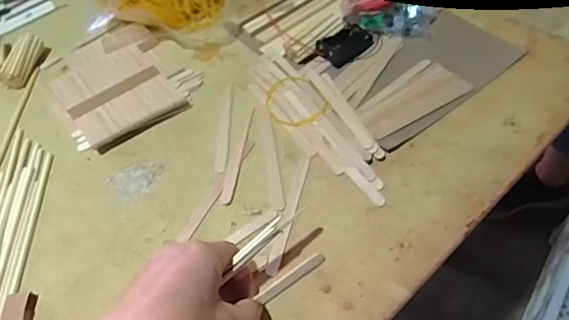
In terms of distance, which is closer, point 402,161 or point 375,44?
point 402,161

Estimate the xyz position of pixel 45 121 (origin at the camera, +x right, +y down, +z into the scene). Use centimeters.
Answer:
(-25.7, -4.1, 51.2)

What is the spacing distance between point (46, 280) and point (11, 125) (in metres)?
0.209

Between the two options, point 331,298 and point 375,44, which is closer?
point 331,298

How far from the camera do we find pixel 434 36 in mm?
531

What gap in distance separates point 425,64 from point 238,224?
10.41 inches

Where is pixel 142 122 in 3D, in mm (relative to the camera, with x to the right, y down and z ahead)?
(-144, -38, 481)

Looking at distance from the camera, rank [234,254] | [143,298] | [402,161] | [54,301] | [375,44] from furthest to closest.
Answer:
[375,44], [402,161], [54,301], [234,254], [143,298]

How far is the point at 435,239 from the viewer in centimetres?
37.6

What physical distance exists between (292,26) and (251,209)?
0.805 ft

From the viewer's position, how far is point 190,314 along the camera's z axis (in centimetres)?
27.5

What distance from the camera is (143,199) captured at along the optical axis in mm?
436

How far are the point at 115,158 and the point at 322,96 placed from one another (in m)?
0.216

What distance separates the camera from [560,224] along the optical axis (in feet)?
3.817

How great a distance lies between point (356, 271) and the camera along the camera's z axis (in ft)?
1.196

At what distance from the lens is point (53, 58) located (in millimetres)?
589

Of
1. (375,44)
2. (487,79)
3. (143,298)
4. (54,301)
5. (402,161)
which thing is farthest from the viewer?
(375,44)

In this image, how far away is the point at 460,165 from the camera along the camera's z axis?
41.9 cm

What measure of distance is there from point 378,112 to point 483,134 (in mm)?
98

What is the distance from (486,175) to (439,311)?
803 millimetres

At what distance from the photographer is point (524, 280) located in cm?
112.4

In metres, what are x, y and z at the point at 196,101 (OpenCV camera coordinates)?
(-0.094, -0.062, 0.509)
